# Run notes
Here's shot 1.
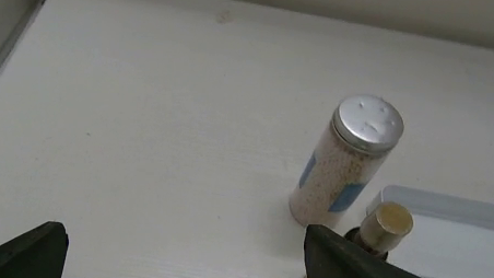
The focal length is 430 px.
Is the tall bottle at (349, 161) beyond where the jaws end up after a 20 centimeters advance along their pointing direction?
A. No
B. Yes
A
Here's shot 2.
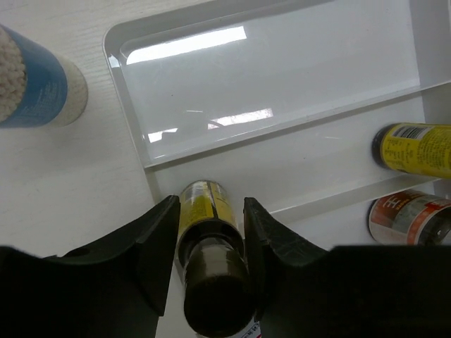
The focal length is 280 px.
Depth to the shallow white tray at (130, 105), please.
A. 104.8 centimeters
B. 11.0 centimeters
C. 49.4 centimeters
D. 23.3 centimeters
D
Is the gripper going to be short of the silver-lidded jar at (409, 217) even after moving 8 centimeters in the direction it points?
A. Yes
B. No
B
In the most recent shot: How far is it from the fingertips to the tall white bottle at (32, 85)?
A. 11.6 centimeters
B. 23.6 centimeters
A
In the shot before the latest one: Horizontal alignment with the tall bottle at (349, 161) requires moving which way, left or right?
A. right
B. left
A
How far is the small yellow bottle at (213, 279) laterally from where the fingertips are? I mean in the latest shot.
0.4 centimeters right
